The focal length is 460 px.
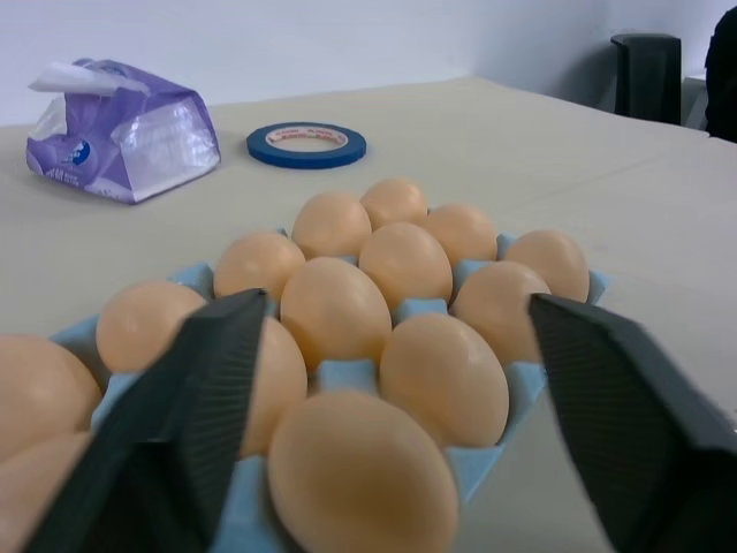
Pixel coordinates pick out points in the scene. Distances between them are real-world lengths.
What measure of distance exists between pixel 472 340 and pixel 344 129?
38.0cm

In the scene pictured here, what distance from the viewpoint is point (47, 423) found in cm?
12.9

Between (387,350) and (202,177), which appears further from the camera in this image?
(202,177)

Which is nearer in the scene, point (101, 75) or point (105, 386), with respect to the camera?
point (105, 386)

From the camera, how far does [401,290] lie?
0.195 meters

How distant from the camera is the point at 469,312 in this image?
0.614 ft

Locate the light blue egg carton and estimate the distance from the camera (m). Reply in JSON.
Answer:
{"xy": [342, 377], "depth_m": 0.153}

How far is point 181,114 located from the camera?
0.343 meters

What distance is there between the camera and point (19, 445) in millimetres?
126

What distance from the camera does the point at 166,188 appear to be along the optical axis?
0.345 meters

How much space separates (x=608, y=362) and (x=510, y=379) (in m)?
0.093

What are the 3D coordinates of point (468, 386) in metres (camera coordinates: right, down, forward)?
(0.031, 0.033, 0.140)

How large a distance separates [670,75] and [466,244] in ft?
3.539

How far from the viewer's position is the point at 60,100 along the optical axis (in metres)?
0.345

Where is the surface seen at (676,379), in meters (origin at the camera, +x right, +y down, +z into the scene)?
(0.045, 0.015, 0.066)

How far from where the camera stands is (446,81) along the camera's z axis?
30.47 inches

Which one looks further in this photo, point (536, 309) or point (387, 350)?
point (387, 350)

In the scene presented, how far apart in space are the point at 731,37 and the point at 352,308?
104.3 centimetres
